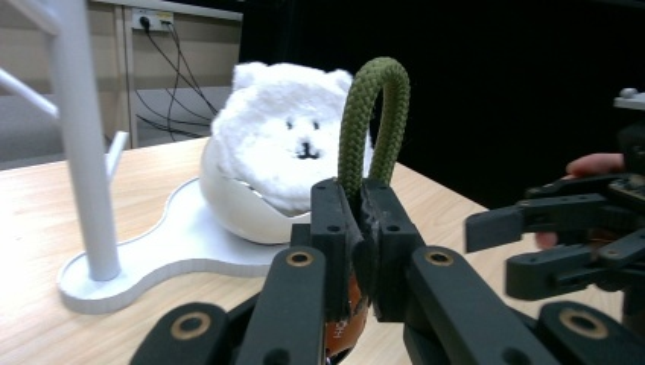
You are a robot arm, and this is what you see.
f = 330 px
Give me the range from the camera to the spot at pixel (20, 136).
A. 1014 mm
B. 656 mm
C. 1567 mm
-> C.
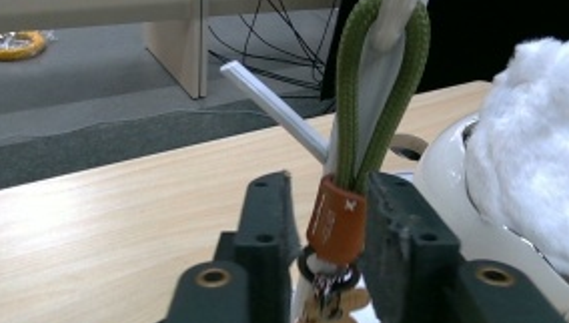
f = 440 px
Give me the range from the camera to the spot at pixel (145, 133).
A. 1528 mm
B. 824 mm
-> A.
